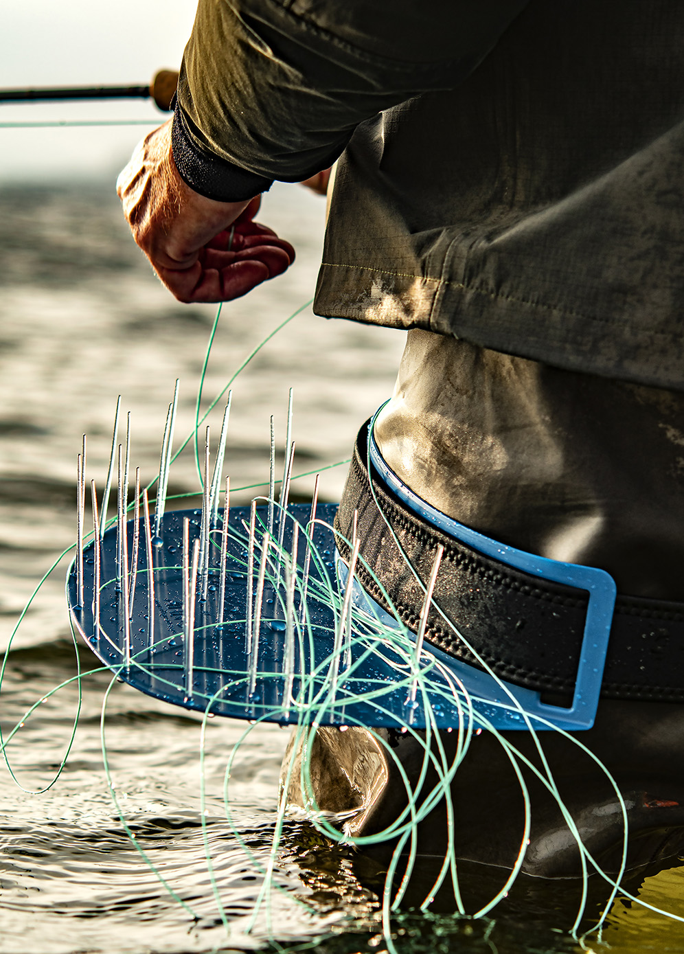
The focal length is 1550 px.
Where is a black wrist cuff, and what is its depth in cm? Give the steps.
Pixel: (211, 168)
Endpoints: (171, 137), (251, 198)
Apparent span = sqrt((251 - 171)^2 + (198 - 137)^2) = 101 px
True span ≈ 7.5 cm
Depth = focal length * true span / apparent span = 1550 * 7.5 / 101 = 115.1 cm
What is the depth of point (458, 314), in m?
1.07
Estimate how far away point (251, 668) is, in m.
1.11
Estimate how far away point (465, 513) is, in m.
1.12
